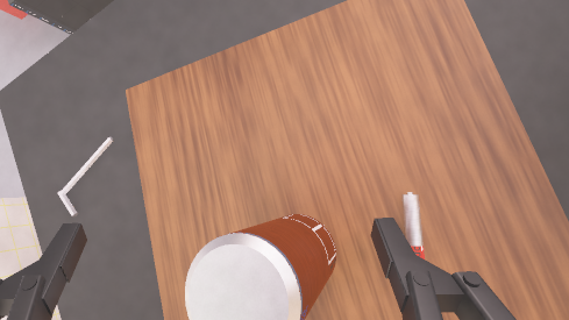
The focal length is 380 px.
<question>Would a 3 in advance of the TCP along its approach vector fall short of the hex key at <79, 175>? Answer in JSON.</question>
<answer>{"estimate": true}</answer>
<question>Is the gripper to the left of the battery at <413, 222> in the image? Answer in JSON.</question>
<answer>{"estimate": true}</answer>
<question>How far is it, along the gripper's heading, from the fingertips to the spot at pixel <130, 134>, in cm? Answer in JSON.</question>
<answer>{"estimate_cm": 19.1}</answer>
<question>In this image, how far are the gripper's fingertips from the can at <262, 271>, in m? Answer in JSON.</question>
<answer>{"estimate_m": 0.031}</answer>
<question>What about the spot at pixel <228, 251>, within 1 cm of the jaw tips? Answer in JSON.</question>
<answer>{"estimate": false}</answer>
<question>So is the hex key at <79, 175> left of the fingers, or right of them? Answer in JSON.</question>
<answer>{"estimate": "left"}</answer>
